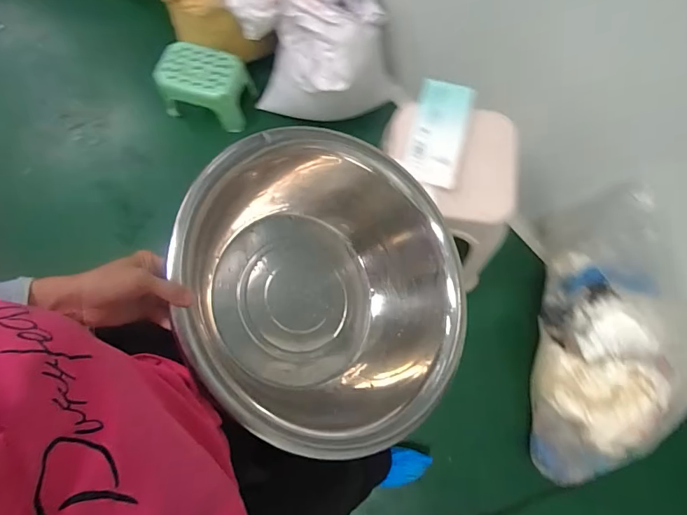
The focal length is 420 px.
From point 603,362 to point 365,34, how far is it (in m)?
1.092

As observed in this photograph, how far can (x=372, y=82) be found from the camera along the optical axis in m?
1.430

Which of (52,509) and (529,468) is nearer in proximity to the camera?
(52,509)

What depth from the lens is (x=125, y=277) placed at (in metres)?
0.392

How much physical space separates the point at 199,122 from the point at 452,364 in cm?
120.5

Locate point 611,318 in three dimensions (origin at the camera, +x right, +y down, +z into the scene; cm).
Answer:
(65.0, 14.8, 101.5)

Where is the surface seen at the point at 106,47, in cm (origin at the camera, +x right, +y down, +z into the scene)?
(-86.5, -76.5, 152.6)

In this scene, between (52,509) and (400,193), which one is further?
(400,193)

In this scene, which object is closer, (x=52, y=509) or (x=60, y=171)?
(x=52, y=509)

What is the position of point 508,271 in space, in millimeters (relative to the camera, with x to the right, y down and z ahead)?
(551, 46, 1401)

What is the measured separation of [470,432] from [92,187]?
1455 millimetres

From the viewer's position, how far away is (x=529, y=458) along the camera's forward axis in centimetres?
113.5

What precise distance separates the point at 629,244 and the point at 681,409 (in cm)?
45.6

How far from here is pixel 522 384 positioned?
50.06 inches

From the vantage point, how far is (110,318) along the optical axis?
1.348 ft

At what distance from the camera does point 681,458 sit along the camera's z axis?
42.36 inches

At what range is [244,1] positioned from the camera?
1.176m

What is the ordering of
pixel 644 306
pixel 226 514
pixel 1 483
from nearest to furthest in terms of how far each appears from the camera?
pixel 1 483 → pixel 226 514 → pixel 644 306

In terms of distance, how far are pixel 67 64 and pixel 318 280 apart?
151.0 cm

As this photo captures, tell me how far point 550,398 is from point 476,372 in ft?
0.869

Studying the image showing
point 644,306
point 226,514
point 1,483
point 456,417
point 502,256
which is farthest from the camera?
point 502,256

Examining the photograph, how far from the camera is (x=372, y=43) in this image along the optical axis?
126.3cm

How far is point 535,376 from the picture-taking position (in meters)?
1.165
